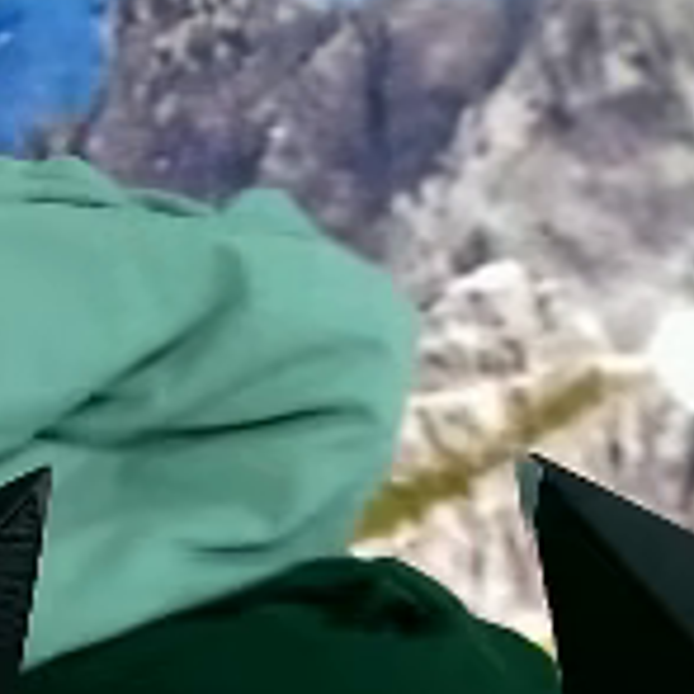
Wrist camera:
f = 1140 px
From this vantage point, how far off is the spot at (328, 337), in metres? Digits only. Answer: 0.367
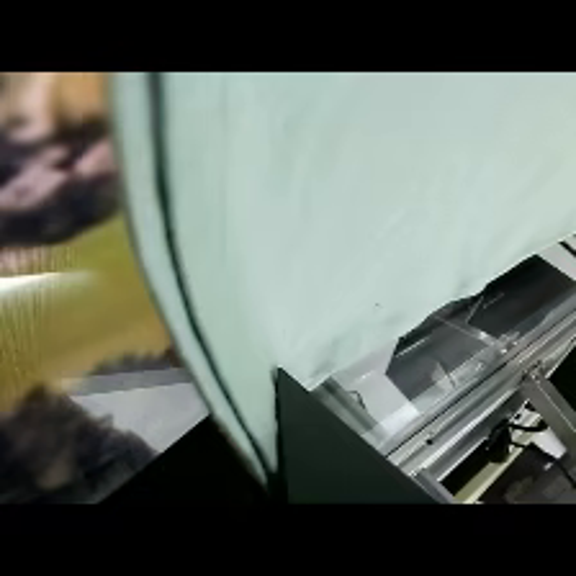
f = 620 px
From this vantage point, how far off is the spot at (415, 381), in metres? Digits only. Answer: 0.361
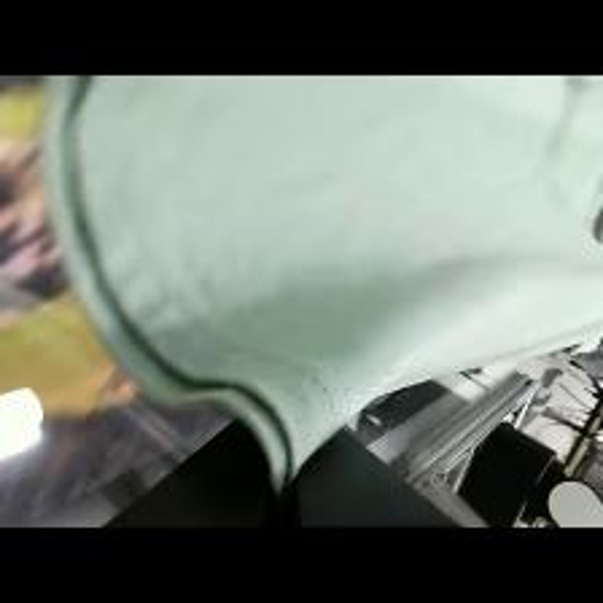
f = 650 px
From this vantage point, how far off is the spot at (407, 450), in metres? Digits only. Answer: 0.586
